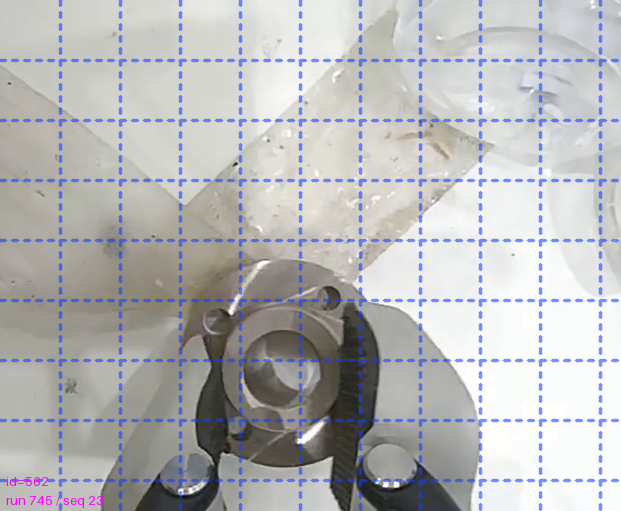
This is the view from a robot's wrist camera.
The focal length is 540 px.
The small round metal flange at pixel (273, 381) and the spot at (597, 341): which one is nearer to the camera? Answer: the small round metal flange at pixel (273, 381)
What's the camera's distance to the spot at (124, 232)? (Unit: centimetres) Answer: approx. 15.2cm
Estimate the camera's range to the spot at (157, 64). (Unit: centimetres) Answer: approx. 15.8cm
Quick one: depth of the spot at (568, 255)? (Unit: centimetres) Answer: approx. 15.3cm
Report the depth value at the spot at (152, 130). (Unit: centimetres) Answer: approx. 15.6cm
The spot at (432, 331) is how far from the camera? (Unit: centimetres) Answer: approx. 14.9cm
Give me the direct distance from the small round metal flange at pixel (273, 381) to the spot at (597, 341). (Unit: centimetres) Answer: approx. 9.8cm
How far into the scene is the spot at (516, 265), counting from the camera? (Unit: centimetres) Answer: approx. 15.2cm
